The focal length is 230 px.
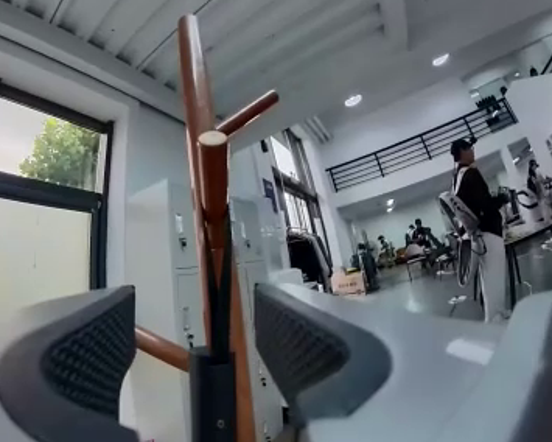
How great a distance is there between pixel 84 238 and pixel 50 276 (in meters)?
0.333

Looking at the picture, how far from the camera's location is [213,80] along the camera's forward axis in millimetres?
1786

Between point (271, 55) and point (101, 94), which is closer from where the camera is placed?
point (101, 94)

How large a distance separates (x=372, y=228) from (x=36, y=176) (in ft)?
23.231

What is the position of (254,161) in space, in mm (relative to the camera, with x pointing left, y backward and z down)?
(285, -3236, -834)

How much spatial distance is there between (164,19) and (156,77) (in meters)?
0.569

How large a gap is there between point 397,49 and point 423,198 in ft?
17.476

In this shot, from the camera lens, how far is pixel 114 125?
57.57 inches

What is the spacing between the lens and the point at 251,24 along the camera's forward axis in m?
1.325

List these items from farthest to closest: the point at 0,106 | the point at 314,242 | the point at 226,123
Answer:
1. the point at 314,242
2. the point at 0,106
3. the point at 226,123

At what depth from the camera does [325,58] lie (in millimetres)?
1912

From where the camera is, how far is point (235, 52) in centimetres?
154.6

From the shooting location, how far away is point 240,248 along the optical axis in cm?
153.5

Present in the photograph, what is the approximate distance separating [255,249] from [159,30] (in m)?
1.710

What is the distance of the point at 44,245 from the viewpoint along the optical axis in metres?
0.971

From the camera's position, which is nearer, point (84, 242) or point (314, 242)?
point (84, 242)

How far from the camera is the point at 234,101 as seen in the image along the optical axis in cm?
216.8

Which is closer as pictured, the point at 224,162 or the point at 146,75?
the point at 224,162

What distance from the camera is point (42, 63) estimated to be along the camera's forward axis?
2.455 feet

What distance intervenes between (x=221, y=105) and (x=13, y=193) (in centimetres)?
199.6

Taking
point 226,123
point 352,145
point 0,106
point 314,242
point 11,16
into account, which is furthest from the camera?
point 352,145

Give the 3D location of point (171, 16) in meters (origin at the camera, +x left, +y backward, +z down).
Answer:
(0.595, -1.051, -1.317)

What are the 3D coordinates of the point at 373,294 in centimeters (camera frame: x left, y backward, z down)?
(-217.7, -533.7, 163.7)
